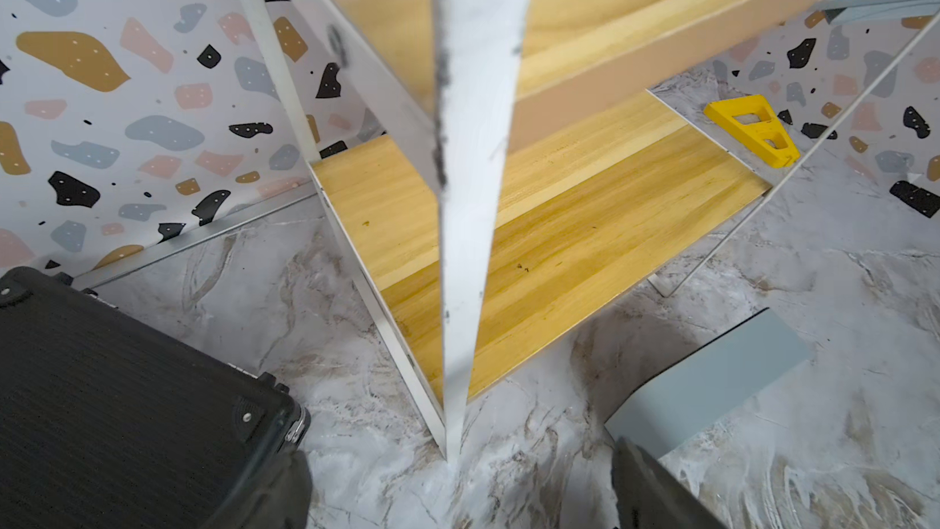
The gap from the gripper tips to the black case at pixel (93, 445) is around 32.6 cm.
